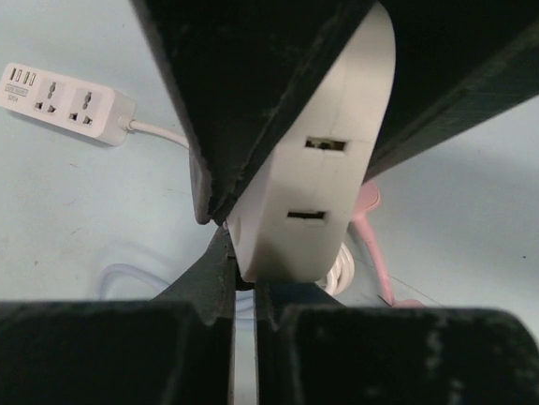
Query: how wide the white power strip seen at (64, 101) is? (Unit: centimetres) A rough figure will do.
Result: 5 cm.
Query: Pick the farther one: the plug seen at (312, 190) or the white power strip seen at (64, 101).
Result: The white power strip.
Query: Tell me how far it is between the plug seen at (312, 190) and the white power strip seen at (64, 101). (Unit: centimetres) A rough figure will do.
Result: 38 cm.
